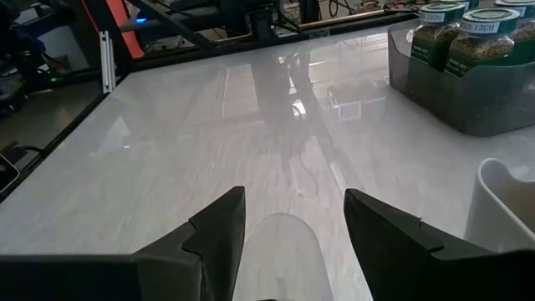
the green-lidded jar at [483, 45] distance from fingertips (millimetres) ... 287
